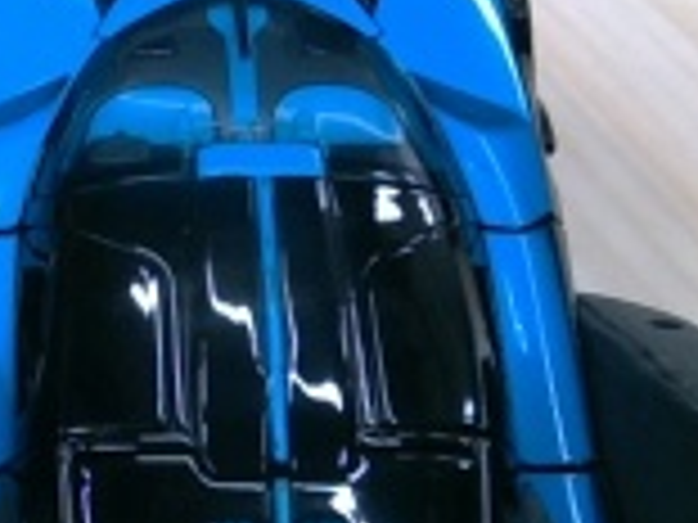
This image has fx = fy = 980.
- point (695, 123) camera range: 0.19 m
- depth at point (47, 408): 0.07 m
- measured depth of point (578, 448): 0.08 m
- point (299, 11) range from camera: 0.09 m
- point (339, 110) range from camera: 0.09 m
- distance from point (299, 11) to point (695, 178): 0.11 m
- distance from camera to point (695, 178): 0.18 m
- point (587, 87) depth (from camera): 0.19 m
